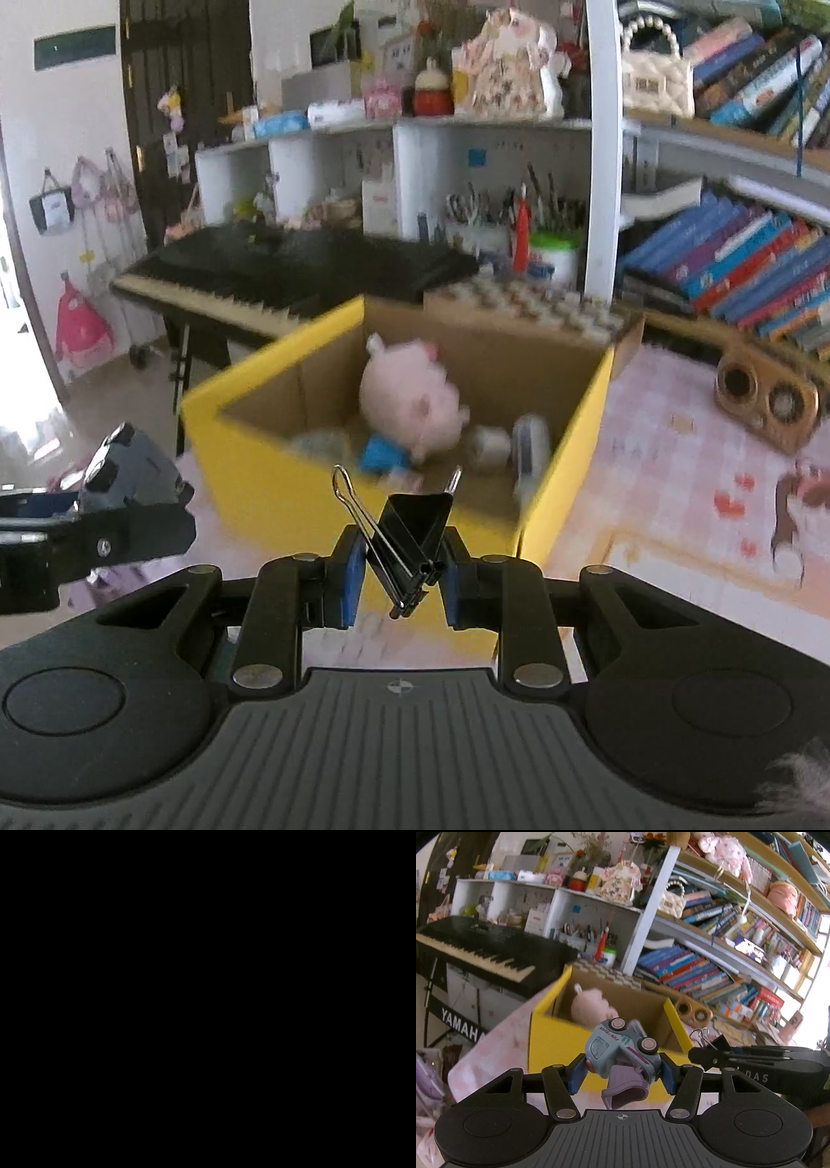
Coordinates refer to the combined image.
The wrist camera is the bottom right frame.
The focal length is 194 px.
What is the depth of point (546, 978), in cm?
53.9
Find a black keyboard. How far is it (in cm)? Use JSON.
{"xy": [480, 948], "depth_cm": 55.2}
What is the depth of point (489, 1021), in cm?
100.9
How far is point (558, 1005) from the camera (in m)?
0.37
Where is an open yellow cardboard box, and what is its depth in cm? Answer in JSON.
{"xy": [553, 1039], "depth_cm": 23.2}
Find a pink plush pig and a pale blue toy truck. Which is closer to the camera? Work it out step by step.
Pink plush pig: pixel (588, 1007), depth ≈ 37.0 cm
Pale blue toy truck: pixel (620, 1052), depth ≈ 12.5 cm
Comparison: 12.5 < 37.0
Closer: pale blue toy truck
